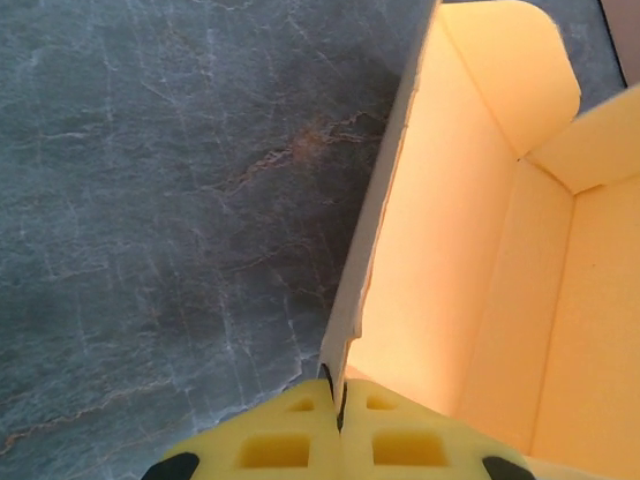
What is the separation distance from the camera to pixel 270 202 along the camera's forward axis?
0.481 ft

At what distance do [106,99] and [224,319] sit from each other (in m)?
0.068

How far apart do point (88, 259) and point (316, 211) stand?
7.2 centimetres

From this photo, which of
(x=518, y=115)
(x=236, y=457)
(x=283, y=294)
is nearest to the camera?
(x=236, y=457)

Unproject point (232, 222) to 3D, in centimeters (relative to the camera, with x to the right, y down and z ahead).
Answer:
(-2.6, -0.5, 13.8)

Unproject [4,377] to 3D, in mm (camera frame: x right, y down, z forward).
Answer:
(-70, 31, 103)

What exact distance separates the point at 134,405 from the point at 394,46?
163mm

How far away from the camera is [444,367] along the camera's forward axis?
16.9cm

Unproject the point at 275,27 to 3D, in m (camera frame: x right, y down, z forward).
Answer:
(-0.015, -0.073, 0.154)

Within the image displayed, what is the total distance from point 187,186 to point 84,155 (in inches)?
1.07

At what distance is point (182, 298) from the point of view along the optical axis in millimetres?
127

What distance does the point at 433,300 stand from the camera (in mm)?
169

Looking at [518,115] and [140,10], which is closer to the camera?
[140,10]

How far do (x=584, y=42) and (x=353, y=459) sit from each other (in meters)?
0.340

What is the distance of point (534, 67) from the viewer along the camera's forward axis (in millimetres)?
175

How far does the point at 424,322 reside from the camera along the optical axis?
16.5 centimetres

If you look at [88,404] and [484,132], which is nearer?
[88,404]

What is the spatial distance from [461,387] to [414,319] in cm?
3.7

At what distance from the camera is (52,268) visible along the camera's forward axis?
0.110m

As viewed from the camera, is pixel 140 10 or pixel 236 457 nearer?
pixel 236 457

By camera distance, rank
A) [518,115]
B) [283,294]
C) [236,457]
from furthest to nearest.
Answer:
[518,115], [283,294], [236,457]

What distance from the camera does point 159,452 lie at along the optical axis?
120mm

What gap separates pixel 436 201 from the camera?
0.174m
